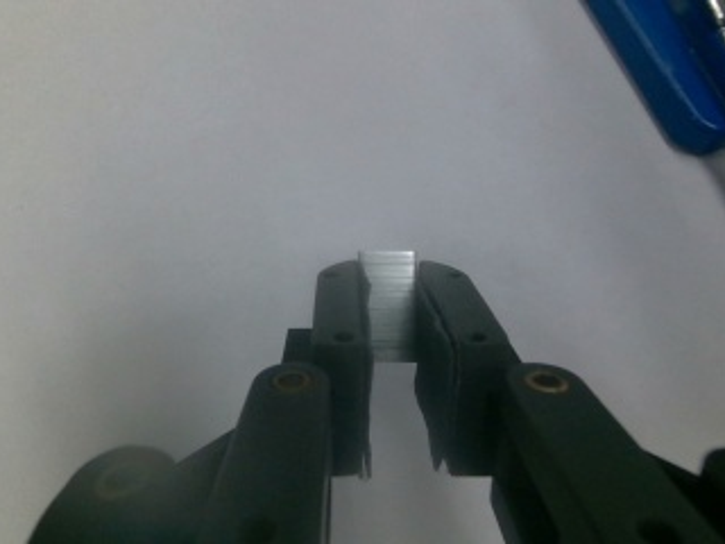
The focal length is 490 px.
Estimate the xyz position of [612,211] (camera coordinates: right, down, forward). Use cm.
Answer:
(7.1, -1.7, 14.3)

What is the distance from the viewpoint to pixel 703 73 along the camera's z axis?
0.140 metres

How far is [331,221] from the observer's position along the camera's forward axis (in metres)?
0.141

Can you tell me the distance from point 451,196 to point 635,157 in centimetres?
5.5

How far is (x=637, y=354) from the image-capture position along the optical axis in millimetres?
134

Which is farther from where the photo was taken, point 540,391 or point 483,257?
point 483,257

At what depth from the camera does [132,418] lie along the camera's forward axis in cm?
12.7

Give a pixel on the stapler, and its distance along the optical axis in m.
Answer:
(703, 80), 0.139 m

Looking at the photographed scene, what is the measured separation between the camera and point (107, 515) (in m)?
0.051

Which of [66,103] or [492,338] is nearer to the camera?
[492,338]

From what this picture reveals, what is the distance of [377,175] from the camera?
0.474 ft

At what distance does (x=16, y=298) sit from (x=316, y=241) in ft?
0.280

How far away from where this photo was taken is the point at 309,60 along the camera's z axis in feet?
0.499

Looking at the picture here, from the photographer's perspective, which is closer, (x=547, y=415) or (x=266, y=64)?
(x=547, y=415)

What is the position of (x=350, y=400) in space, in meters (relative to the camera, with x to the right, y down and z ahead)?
(-0.002, 0.019, 0.073)

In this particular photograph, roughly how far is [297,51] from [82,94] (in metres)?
0.068

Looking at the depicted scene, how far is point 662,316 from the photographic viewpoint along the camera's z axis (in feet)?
0.448

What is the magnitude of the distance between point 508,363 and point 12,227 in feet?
0.463
